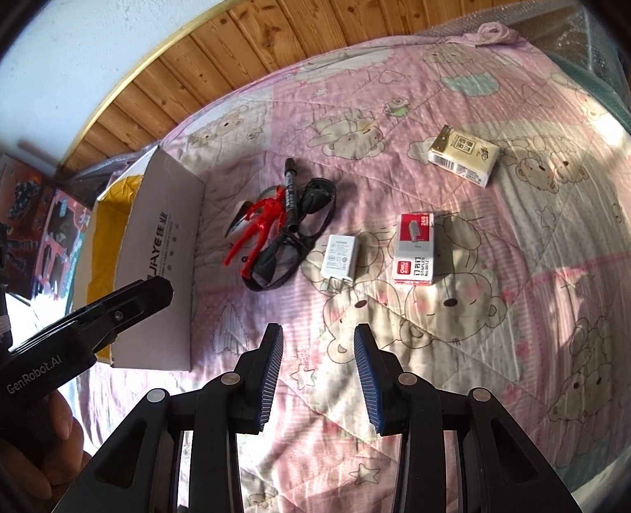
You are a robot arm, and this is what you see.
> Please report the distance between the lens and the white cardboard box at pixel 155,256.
The depth is 10.9in.
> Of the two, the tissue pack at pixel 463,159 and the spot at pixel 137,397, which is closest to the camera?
The tissue pack at pixel 463,159, I think.
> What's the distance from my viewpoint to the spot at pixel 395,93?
About 12.9in from the camera.
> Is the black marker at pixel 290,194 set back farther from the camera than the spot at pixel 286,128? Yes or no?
No.
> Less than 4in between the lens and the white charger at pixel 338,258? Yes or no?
No.
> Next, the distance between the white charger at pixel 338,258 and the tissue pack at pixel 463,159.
Straight line: 6.9in.
